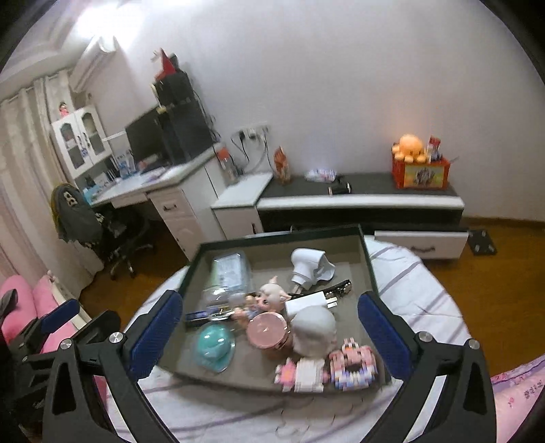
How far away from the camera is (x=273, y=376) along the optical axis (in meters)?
0.210

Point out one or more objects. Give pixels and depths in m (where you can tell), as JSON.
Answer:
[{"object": "pink block toy", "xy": [344, 370], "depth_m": 0.175}, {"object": "clear plastic box", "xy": [230, 269]}, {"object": "small doll", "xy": [269, 298], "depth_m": 0.254}, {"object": "teal dome", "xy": [215, 346], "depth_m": 0.232}, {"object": "pink seat", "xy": [31, 307]}, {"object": "pink cup", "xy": [269, 331], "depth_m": 0.210}]

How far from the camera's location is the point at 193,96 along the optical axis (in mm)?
1079

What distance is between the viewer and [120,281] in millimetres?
1596

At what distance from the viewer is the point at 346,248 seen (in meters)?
0.318

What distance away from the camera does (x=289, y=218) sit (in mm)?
1143

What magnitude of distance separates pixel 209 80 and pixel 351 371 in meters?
1.521

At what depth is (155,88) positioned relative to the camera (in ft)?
2.884

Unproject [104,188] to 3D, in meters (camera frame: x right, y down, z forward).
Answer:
(-1.662, -0.454, 1.606)

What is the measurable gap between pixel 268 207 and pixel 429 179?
36.04 inches

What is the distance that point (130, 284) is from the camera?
5.038 feet

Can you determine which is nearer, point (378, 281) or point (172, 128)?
point (378, 281)

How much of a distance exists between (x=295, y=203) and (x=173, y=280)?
81.7 centimetres

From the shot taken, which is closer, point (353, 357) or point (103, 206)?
point (353, 357)

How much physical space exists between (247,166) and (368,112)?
0.887 meters

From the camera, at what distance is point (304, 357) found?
0.205 metres

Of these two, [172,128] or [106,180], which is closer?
[172,128]

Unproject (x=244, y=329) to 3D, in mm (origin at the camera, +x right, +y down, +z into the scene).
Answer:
(-35, 135, 273)
